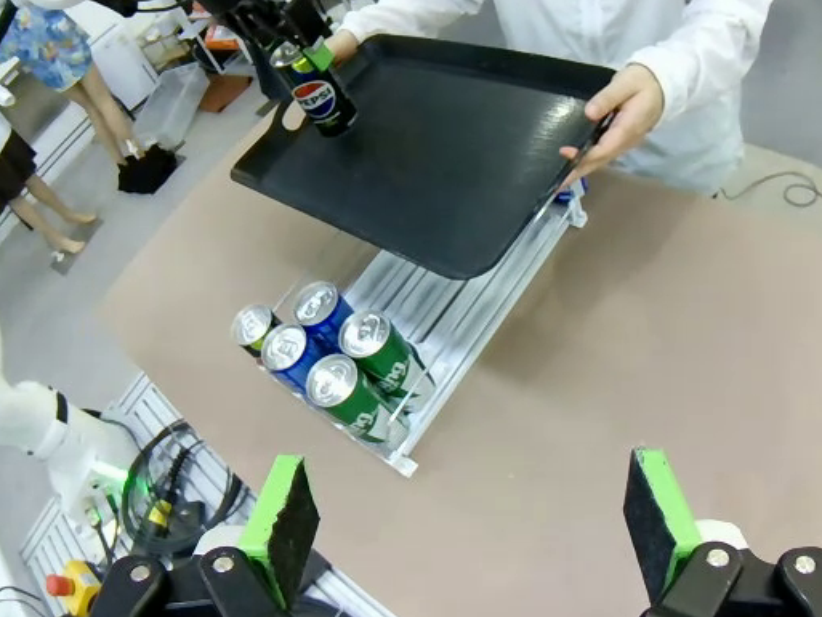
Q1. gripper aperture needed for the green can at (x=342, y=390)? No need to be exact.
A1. 45 mm

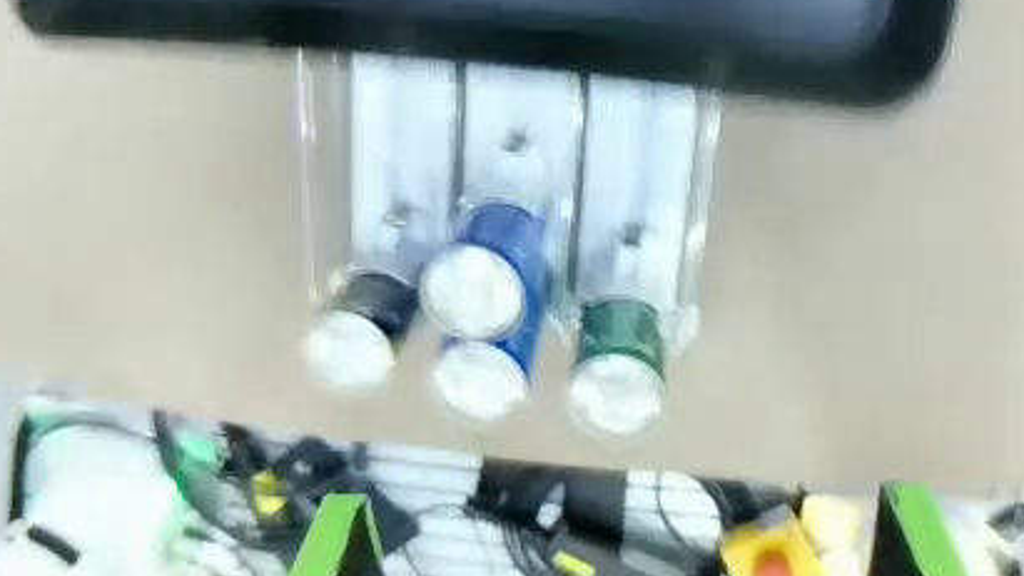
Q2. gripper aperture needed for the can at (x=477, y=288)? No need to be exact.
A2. 45 mm

